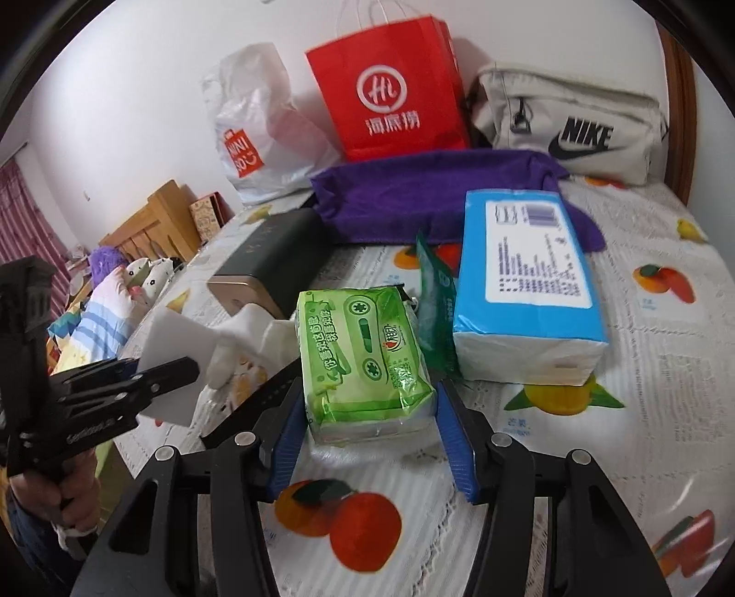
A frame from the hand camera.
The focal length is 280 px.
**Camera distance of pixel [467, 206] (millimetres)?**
214 mm

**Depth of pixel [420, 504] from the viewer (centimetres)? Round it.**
13 cm

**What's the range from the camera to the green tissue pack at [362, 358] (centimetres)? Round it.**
12 cm

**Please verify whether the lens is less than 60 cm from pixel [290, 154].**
Yep

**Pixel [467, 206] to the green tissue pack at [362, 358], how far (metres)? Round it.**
0.17 m

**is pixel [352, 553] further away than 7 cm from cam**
Yep

